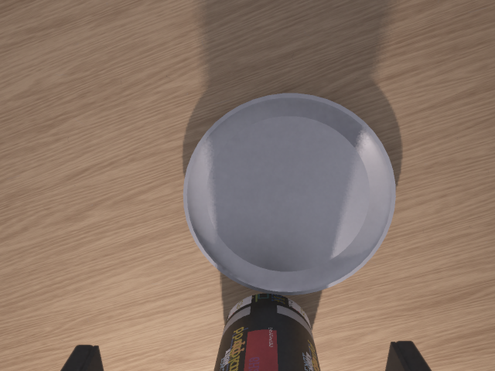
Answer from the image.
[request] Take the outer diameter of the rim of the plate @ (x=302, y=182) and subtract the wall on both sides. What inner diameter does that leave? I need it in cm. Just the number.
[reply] 23.5
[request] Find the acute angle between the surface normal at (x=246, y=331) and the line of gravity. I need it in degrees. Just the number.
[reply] 88
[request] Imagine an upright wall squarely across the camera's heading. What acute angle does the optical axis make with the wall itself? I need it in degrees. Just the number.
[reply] 15
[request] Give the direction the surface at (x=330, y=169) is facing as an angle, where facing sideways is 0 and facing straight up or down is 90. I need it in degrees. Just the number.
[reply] 90
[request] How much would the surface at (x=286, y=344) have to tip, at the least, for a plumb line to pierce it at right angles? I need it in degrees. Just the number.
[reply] 89
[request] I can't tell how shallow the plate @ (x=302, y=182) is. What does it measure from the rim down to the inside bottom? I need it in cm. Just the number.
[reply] 1.4
